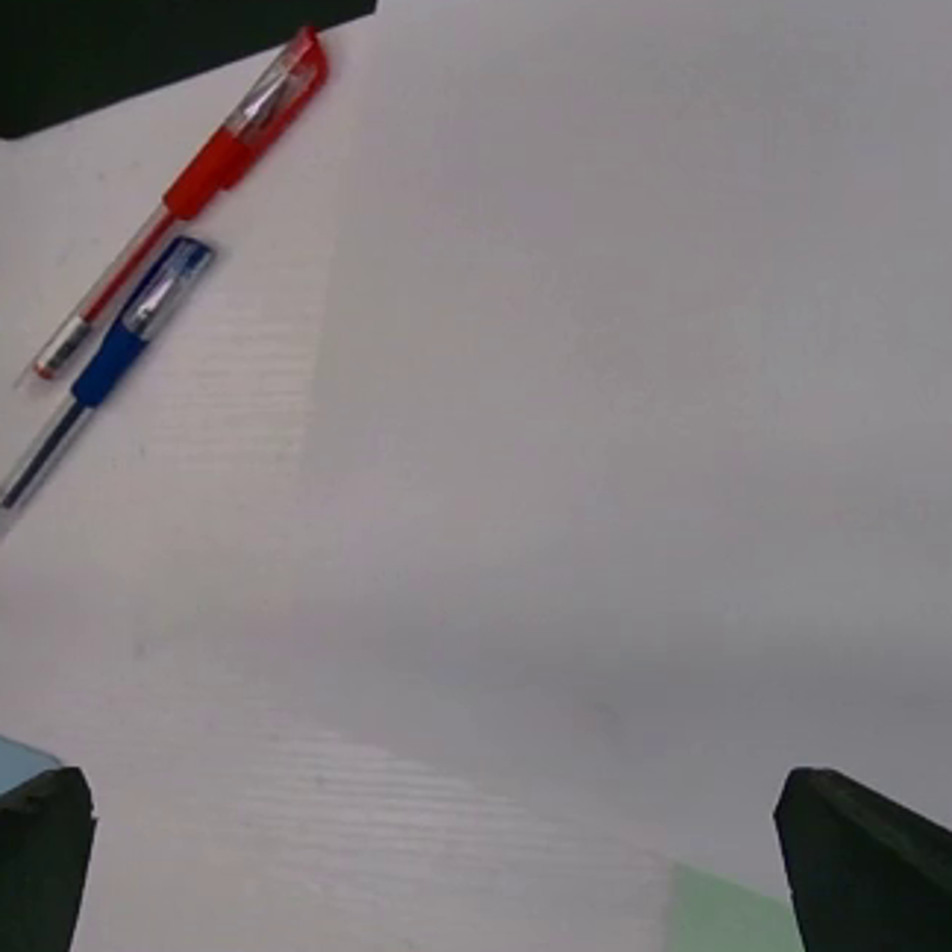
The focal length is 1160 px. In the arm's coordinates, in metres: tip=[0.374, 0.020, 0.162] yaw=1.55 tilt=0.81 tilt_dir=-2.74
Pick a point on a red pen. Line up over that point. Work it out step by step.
Red pen: pixel (292, 83)
Going straight down, the gripper lands at: (694, 634)
Offset right in the picture ≈ -0.112 m
Offset up in the picture ≈ 0.152 m
Picture right, in the arm's axes = (cos(yaw), sin(yaw)) = (cos(1.55), sin(1.55)) = (0.021, 1.000)
Picture up, in the arm's axes = (-sin(yaw), cos(yaw)) = (-1.000, 0.021)
Move = offset right × picture right + offset up × picture up = -0.112 × (0.021, 1.000) + 0.152 × (-1.000, 0.021) = (-0.154, -0.109) m
Target = tip + move = (0.374, 0.020) + (-0.154, -0.109) = (0.220, -0.089) m
Length of the move = √((-0.154)² + (-0.109)²) = 0.189 m
Lined up before moving (within 0.02 m)? 0.189 ≥ 0.02, so no
